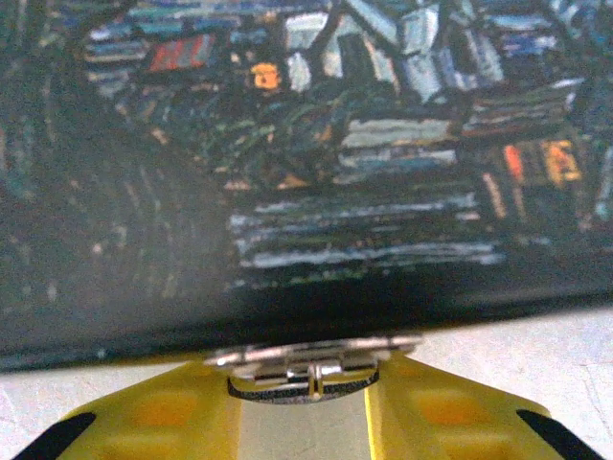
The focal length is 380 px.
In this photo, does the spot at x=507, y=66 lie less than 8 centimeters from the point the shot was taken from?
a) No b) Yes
b
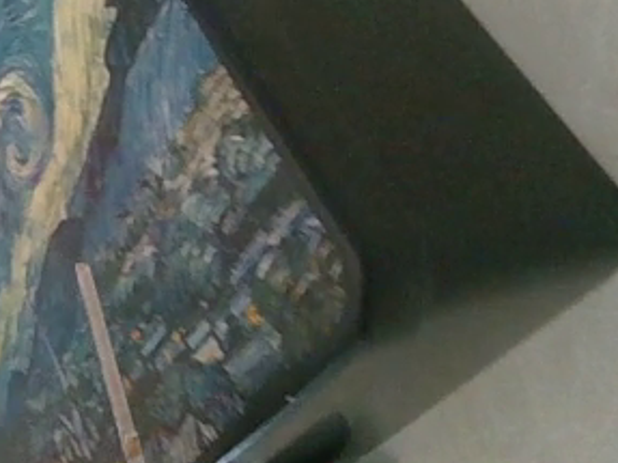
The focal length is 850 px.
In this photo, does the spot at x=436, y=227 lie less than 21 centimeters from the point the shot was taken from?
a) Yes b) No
a
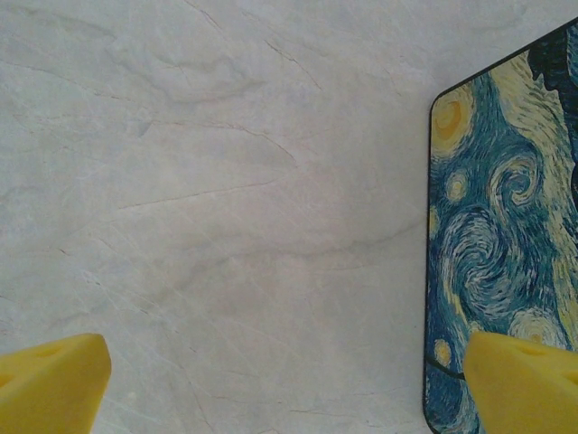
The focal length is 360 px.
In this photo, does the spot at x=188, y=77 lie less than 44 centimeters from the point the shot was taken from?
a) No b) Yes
b
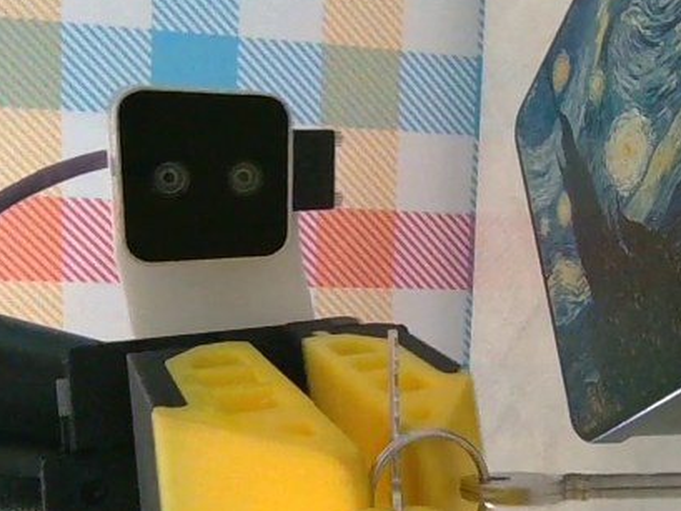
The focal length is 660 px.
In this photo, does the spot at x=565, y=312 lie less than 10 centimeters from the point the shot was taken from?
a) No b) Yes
a
